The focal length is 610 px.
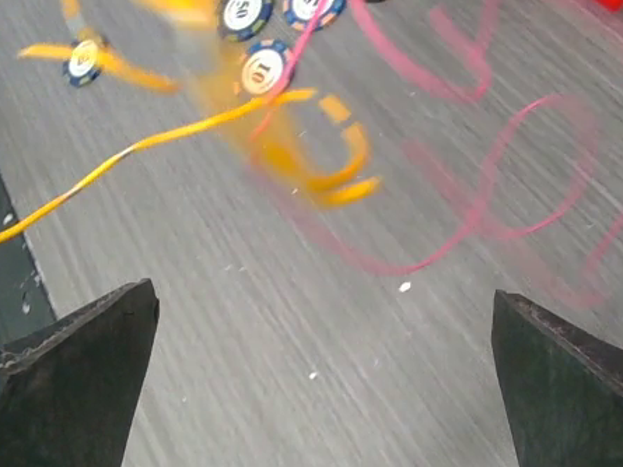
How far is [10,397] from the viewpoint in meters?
0.086

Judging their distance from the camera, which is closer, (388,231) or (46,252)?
(388,231)

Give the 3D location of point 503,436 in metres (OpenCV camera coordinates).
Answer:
(0.079, 0.084, 0.246)

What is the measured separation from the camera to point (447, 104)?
29.0 centimetres

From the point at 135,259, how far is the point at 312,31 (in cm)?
16.8

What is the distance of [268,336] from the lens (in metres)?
0.309

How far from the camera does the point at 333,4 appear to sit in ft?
1.093

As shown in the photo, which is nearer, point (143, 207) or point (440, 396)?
point (440, 396)

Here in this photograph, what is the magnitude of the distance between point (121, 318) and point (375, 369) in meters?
0.170

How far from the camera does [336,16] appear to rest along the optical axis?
0.332 metres

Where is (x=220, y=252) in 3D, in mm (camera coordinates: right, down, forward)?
(-50, 10, 335)

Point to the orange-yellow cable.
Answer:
(156,143)

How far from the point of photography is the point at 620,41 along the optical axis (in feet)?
0.844

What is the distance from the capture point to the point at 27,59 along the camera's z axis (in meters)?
0.460

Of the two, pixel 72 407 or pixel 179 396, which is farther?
pixel 179 396

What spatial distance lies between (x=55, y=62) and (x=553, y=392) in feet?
1.419

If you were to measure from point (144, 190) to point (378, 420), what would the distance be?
0.198 meters

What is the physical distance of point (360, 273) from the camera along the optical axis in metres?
0.292
